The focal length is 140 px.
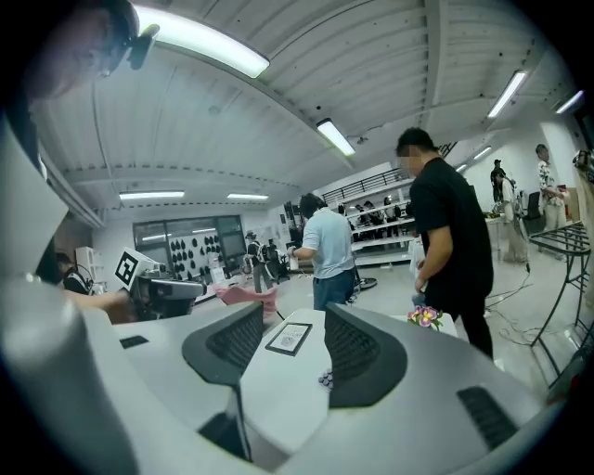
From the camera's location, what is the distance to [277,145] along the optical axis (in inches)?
91.47

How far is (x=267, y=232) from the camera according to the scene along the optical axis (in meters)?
5.419

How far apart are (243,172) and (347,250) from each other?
2.938 m

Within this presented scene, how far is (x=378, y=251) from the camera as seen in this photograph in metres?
3.950

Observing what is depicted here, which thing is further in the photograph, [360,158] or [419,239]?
[360,158]

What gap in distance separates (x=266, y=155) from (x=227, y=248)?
3604mm

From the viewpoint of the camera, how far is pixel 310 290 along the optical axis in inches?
119.37

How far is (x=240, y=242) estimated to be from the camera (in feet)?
17.154

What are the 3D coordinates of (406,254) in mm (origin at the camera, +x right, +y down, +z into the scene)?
(2682, 472, 2915)

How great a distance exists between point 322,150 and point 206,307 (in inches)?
189.72

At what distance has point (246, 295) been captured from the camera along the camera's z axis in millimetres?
1547

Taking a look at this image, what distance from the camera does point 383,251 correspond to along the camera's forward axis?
3.788 metres

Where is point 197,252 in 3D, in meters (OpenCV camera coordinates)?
(-3.224, 0.562, 3.960)

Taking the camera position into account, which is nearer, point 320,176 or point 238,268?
point 320,176

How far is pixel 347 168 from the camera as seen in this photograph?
12.672 ft

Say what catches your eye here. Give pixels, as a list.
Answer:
- calculator [324,378]

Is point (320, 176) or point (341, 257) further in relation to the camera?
point (320, 176)

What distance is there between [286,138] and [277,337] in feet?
8.932
